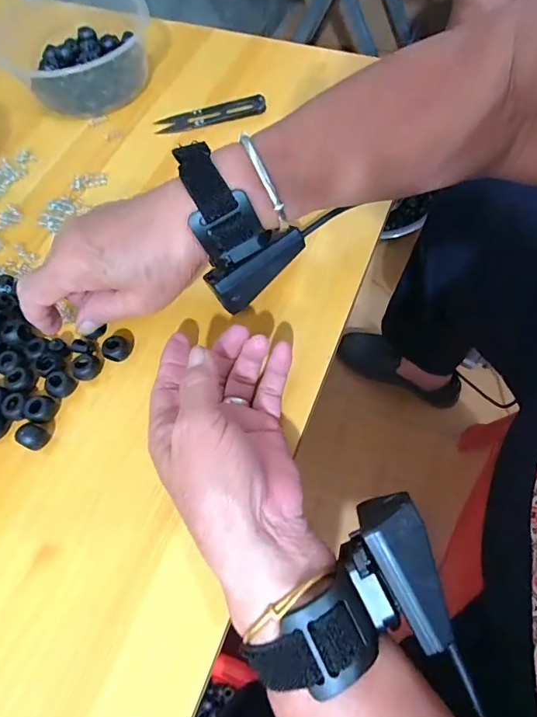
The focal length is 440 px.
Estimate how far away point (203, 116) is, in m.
0.392
